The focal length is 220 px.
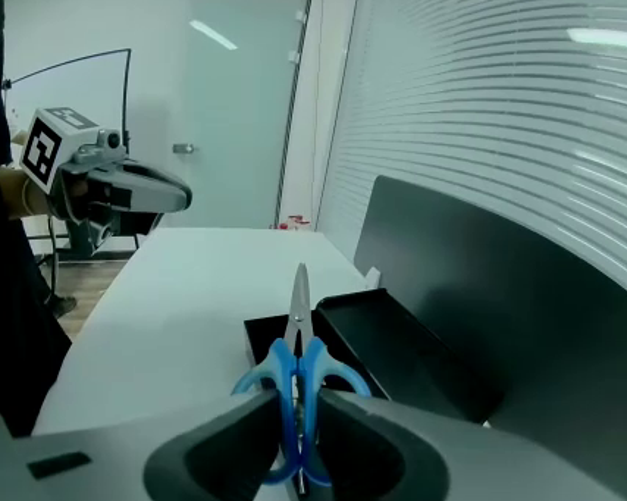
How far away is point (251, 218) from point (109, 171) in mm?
1682

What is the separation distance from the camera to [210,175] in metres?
1.637

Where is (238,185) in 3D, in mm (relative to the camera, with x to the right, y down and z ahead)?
(-588, -527, 1706)

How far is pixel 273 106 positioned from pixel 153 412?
1.834m

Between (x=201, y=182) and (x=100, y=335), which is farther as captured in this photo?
(x=201, y=182)

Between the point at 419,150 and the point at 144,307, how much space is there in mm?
609

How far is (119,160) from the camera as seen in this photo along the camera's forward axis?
0.203m

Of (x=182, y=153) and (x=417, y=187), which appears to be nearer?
(x=417, y=187)

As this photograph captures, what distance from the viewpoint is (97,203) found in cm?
17.7

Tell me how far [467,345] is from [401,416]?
0.954ft

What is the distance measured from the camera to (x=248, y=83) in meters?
1.417

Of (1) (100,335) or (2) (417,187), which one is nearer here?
(1) (100,335)

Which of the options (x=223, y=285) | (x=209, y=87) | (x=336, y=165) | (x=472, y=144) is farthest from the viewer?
(x=209, y=87)

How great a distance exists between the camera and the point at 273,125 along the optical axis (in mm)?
1570

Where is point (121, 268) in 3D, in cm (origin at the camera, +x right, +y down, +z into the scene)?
(-175.0, 10.5, 161.4)

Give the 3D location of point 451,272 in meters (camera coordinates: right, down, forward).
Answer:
(0.214, 0.029, 0.315)

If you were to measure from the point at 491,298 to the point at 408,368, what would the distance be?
5.79 inches

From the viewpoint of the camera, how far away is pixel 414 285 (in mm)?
385

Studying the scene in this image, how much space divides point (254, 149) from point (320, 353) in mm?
1771

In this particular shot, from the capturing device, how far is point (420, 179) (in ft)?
1.401

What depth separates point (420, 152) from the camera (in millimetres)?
427

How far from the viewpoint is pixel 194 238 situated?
627 mm

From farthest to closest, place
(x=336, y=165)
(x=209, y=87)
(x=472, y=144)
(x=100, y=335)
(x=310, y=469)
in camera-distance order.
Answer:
(x=209, y=87)
(x=336, y=165)
(x=472, y=144)
(x=100, y=335)
(x=310, y=469)
